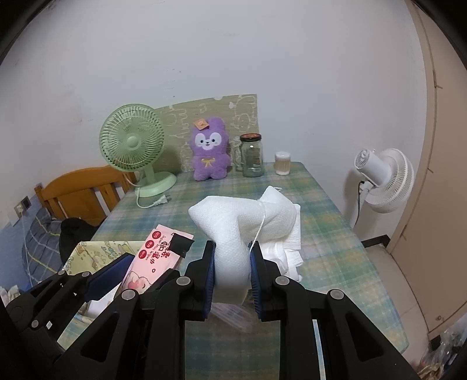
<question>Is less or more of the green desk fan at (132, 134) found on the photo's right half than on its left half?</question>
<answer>less</answer>
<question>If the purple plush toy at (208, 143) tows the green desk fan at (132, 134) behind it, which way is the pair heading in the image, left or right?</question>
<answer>right</answer>
